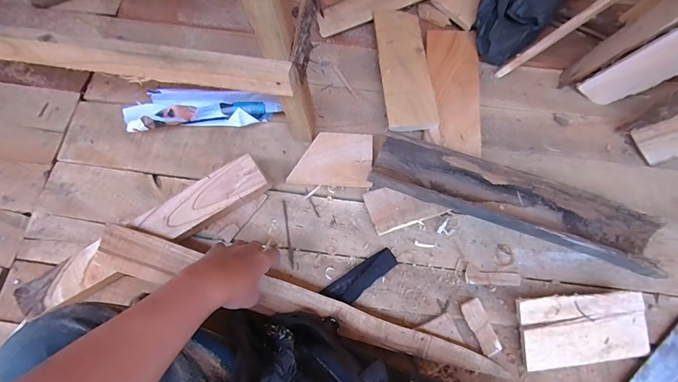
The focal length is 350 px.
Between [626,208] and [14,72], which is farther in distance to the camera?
[14,72]

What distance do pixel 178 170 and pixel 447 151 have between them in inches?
17.38

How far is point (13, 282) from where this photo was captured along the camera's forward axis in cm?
52.7

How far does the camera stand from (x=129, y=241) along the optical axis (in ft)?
1.609

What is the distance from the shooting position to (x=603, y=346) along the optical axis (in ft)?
1.610

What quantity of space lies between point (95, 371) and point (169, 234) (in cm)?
26.1

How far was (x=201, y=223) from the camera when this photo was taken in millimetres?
536

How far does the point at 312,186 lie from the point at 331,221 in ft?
0.217

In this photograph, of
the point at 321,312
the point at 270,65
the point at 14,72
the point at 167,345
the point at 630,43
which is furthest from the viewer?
the point at 14,72

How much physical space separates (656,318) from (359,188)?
47.8cm

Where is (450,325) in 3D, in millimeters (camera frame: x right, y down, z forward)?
(162, 196, 501)

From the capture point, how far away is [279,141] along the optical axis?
1.973 ft

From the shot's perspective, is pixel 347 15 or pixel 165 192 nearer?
pixel 165 192

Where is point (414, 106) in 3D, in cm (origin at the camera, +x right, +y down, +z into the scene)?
(12.9, -14.4, 58.9)

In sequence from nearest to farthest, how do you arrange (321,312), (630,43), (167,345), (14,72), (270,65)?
1. (167,345)
2. (270,65)
3. (321,312)
4. (630,43)
5. (14,72)

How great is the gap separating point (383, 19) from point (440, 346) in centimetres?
57.6

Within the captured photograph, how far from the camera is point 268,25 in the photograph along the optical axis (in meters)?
0.371

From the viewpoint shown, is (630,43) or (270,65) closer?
(270,65)

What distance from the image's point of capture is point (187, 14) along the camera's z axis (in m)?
0.678

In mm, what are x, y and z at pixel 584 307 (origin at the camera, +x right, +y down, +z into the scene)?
(348, 165, 488)

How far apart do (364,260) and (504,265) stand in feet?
0.714

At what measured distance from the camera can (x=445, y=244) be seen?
54.6 cm

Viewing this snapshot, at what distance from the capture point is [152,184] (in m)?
0.573
